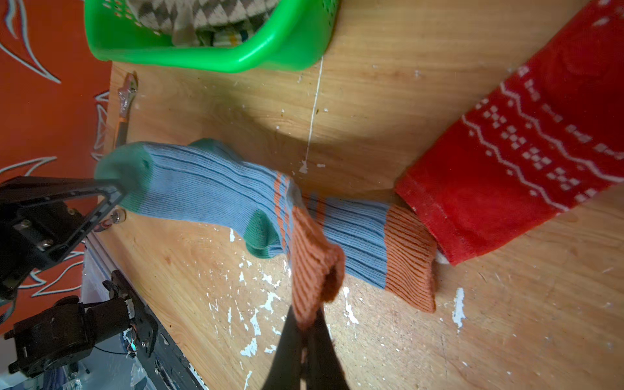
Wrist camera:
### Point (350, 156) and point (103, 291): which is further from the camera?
point (103, 291)

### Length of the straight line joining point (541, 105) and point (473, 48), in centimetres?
~5.9 cm

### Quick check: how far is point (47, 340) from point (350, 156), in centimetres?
~51.5 cm

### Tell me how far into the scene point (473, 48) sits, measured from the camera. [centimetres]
~16.2 cm

